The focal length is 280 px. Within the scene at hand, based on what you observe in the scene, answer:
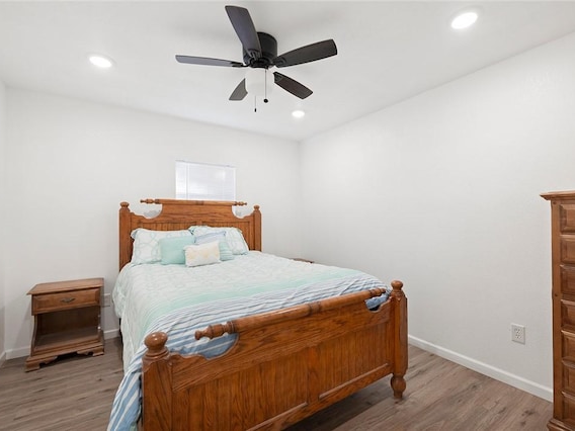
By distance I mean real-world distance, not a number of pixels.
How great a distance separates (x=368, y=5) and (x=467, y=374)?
9.32 ft

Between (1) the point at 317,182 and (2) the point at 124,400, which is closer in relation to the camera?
(2) the point at 124,400

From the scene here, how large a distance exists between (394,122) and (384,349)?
2297mm

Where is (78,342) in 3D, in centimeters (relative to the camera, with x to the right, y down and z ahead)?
(-196, 119, 267)

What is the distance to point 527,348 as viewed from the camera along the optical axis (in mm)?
2011

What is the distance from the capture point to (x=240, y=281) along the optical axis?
6.41 ft

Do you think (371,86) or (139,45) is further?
(371,86)

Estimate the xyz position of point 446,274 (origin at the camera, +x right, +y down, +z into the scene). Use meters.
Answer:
(1.49, 0.55, 2.53)

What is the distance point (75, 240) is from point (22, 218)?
463 millimetres

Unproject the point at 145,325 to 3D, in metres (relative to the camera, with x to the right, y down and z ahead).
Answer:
(-0.72, 0.56, 1.43)

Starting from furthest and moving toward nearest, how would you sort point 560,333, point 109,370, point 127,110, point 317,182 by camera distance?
point 317,182
point 127,110
point 109,370
point 560,333

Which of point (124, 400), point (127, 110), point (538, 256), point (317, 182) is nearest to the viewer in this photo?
point (124, 400)

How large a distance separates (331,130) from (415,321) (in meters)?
2.64

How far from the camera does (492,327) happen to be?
2218 mm

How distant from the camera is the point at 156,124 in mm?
3413

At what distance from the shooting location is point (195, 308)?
143 cm

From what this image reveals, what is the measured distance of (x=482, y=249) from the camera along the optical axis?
2282 mm

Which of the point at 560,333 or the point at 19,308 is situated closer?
the point at 560,333

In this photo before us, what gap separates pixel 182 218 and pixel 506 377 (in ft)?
11.5

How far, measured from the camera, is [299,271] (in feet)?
7.32

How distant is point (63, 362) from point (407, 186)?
3.69 m

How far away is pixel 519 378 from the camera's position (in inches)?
80.7

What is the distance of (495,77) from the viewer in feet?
7.21
